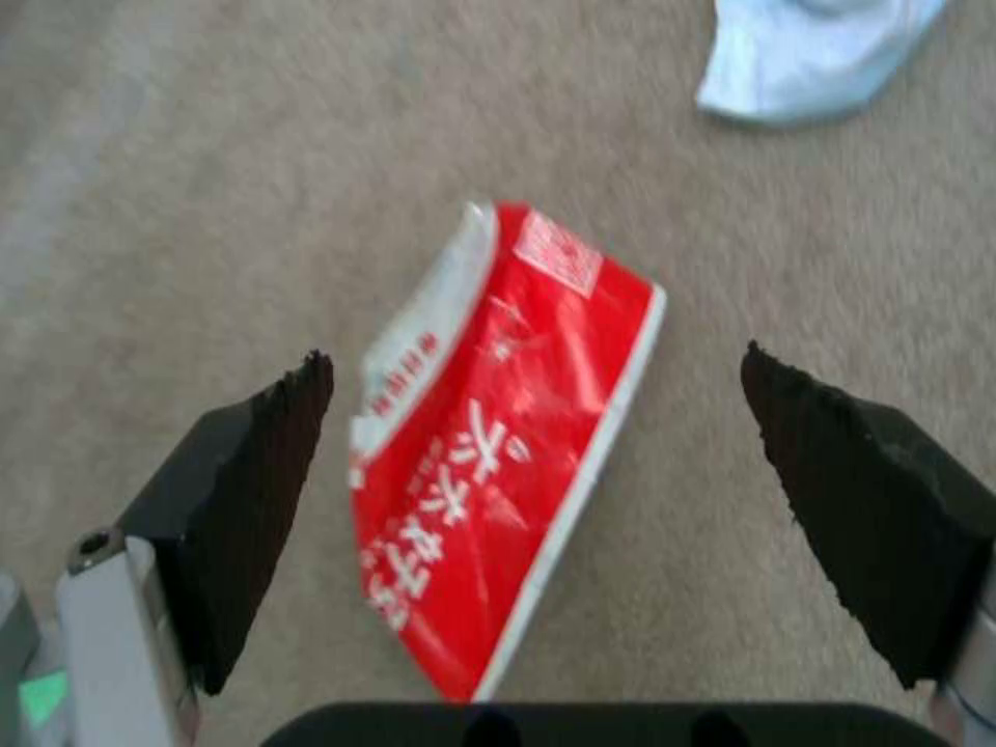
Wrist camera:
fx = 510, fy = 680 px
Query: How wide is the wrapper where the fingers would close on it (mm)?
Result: I'd put it at 94mm.
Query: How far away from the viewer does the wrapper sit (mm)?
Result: I'd estimate 210mm.
